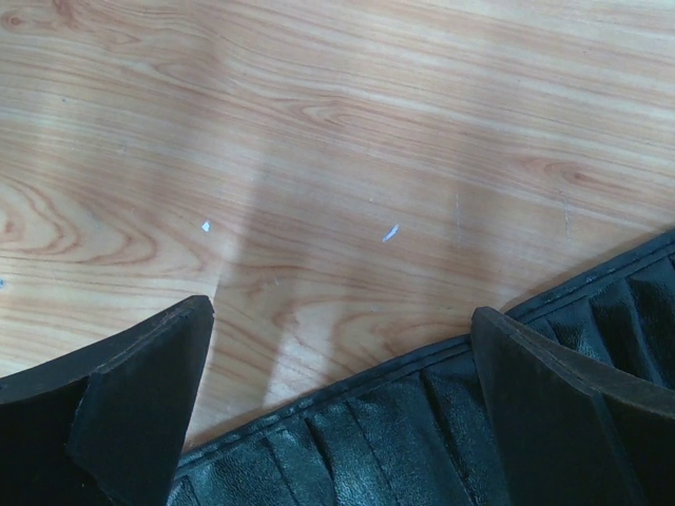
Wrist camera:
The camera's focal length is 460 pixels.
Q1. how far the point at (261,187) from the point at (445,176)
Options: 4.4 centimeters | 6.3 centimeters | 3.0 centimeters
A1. 6.3 centimeters

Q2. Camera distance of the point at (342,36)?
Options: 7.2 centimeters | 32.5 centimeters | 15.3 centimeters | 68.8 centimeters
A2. 15.3 centimeters

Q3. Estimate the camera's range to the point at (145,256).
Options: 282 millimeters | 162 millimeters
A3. 162 millimeters

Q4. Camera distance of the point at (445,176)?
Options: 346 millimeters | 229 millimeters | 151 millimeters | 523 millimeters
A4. 151 millimeters

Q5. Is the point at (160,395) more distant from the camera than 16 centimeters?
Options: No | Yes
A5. No

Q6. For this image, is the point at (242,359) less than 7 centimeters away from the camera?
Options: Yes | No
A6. No

